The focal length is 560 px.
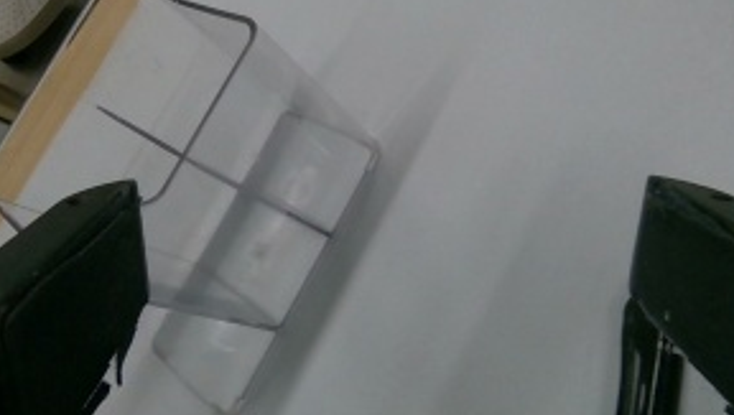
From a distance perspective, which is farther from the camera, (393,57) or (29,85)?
(29,85)

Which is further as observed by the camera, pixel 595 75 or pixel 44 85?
pixel 44 85

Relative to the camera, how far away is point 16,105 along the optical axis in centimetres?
137.2

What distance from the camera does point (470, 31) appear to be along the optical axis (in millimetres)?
223

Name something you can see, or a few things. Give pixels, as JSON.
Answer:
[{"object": "clear divided box", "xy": [215, 235]}]

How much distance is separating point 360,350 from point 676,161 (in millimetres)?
121

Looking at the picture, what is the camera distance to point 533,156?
0.196 meters

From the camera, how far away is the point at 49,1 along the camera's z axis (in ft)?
4.944

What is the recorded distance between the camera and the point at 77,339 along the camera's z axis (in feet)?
0.233

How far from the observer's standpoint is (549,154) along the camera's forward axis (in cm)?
19.4

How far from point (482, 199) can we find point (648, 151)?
0.054m

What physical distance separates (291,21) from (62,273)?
8.94 inches

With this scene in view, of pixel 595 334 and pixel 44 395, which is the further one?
pixel 595 334

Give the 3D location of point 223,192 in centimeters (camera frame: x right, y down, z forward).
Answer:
(-6.8, -0.7, 25.6)

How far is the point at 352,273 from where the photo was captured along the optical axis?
0.214m

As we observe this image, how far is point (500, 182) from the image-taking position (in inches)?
7.84

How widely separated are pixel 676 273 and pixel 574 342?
0.092 metres

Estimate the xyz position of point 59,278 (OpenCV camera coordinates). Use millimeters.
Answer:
(-38, 9, 66)
